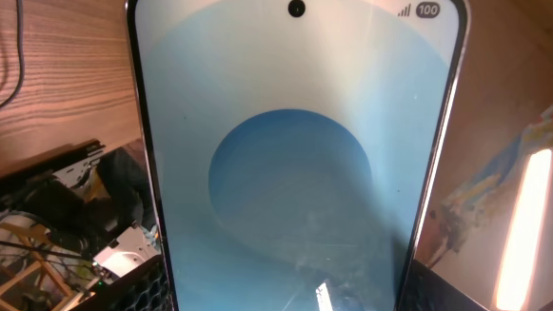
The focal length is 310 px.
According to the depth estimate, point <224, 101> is 0.070 meters from the camera.
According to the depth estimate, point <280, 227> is 0.081 meters from the camera.
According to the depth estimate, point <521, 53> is 0.734 meters from the camera.
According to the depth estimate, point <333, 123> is 0.070 meters from the camera.
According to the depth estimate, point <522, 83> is 0.762 meters from the camera.
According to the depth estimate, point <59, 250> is 0.462 meters from the camera.
